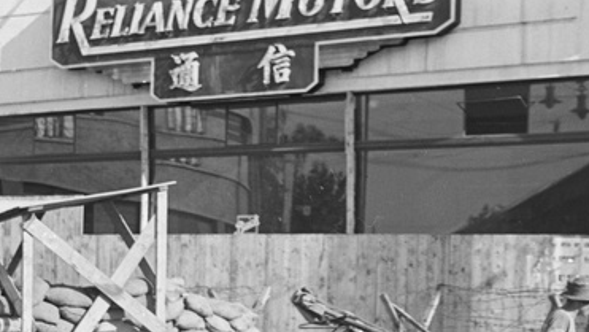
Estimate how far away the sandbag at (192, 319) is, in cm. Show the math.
Edges: (175, 321), (204, 321)
True size ~ 33.7 cm
Apparent size = 204 - 175 = 29 px
Focal length ~ 1330 px
Depth = focal length * true size / apparent size = 1330 * 33.7 / 29 = 1545.6 cm
